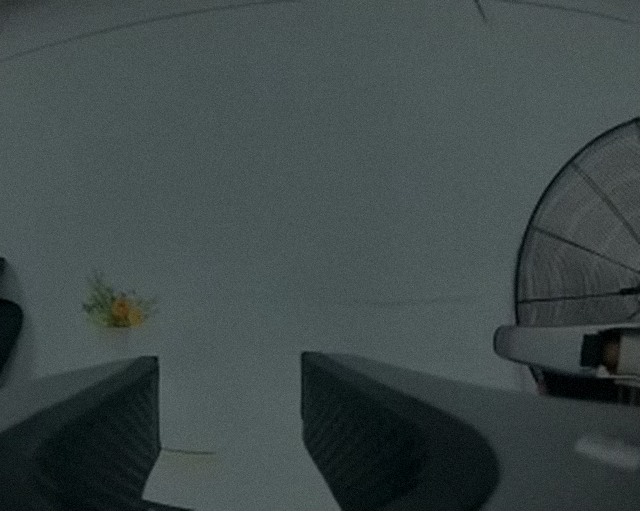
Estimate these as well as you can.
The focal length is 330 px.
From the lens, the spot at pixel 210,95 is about 95.8 cm away.
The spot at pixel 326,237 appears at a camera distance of 90.5 cm.
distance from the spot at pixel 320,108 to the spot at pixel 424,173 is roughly 36.8 cm
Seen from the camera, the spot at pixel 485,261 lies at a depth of 92.1 cm.
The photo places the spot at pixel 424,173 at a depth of 95.3 cm.
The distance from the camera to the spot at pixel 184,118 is 93.9 cm.
